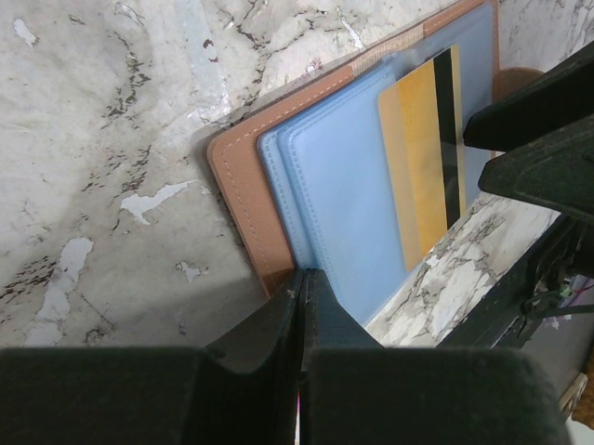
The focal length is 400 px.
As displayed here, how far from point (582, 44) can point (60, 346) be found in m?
0.343

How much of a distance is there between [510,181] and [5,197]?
0.509 feet

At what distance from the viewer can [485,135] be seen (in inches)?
7.11

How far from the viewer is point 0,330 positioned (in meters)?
0.097

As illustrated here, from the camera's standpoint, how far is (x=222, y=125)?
0.117 meters

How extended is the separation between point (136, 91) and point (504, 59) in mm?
191

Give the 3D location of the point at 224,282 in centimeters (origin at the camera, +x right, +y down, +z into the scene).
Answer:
(-2.4, 2.0, 13.4)

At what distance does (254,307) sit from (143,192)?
0.059 meters

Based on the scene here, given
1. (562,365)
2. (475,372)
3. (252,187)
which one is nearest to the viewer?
(475,372)

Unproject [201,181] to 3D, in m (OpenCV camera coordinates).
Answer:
(-0.027, -0.012, 0.118)

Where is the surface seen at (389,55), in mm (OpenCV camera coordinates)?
(35, -62, 147)

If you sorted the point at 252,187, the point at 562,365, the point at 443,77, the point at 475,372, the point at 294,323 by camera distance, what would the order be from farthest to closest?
the point at 562,365, the point at 443,77, the point at 252,187, the point at 294,323, the point at 475,372

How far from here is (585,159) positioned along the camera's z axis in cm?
13.7

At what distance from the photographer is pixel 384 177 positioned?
0.499ft

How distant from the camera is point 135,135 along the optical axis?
10.3 cm

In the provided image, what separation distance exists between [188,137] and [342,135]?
0.162 feet

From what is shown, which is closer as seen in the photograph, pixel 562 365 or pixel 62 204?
pixel 62 204

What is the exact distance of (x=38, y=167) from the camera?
3.64 inches

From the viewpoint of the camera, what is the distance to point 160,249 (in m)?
0.117

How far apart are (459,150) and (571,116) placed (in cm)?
4.9

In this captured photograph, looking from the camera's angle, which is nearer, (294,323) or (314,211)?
(294,323)

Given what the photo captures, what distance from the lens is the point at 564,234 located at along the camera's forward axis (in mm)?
351

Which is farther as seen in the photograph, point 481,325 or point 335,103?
point 481,325
